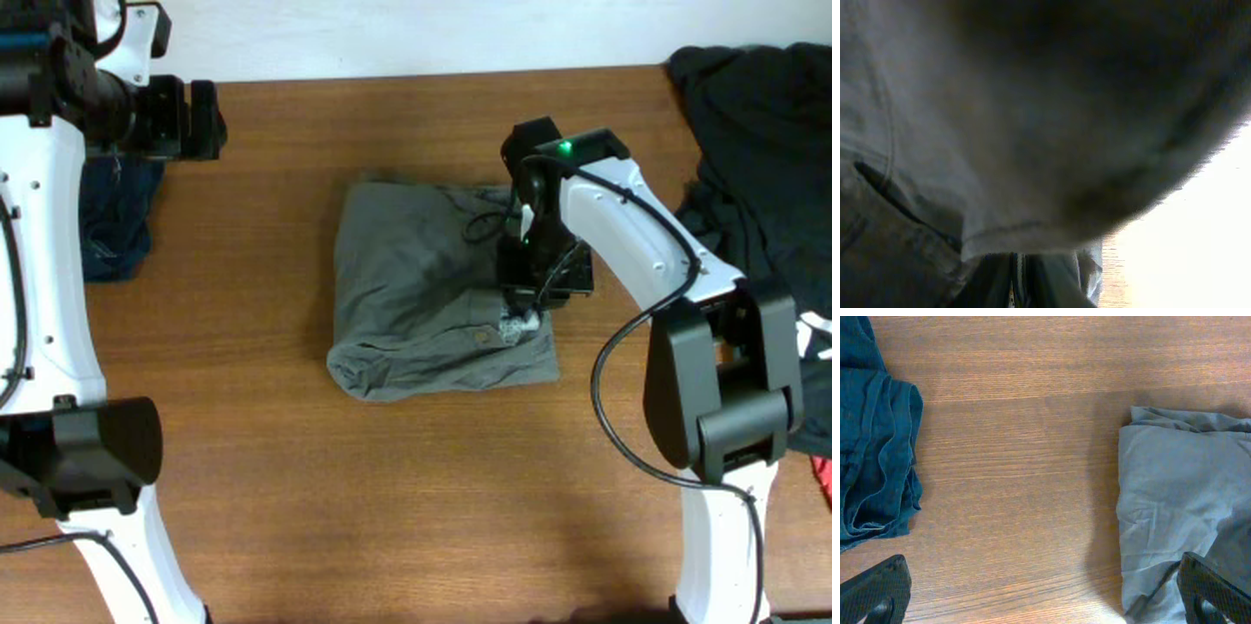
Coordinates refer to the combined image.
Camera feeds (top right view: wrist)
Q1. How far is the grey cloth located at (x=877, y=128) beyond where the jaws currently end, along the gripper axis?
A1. Approx. 0.043 m.

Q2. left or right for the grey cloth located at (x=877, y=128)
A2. Confirmed: left.

